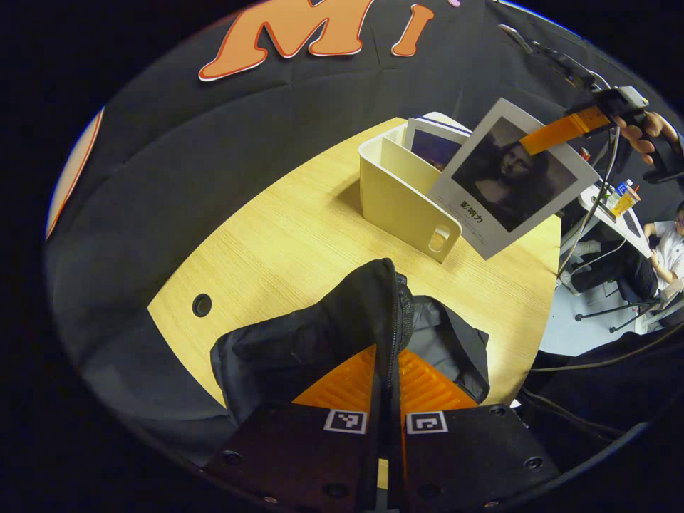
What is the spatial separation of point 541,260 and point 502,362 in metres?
0.325

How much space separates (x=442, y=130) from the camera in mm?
331

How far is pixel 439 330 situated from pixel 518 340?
194 mm

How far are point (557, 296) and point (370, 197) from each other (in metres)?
1.573

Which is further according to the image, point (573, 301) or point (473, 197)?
point (573, 301)

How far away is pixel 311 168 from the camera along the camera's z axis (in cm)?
63.3

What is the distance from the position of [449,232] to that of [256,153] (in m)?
0.461

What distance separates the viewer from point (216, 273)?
477 millimetres

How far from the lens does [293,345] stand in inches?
13.28

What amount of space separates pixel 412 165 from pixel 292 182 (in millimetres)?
351

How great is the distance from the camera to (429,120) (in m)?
0.344

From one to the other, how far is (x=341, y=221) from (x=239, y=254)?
0.254 meters

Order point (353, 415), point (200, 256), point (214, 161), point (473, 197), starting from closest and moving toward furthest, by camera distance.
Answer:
point (353, 415), point (473, 197), point (214, 161), point (200, 256)

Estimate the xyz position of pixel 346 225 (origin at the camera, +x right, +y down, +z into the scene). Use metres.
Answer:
(0.009, -0.080, 0.515)

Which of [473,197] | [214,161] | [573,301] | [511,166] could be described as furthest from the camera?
[573,301]

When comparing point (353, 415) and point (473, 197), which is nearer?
point (353, 415)

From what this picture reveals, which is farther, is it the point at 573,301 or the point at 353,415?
the point at 573,301

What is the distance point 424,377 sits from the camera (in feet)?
0.304

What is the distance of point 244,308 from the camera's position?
42.8cm

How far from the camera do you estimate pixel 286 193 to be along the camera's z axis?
586 mm

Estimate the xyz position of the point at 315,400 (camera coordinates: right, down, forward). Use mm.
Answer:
(-15, 69, 79)

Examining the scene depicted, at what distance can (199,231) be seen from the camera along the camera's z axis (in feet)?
1.584

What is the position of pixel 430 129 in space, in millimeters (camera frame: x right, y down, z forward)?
(152, -274, 342)
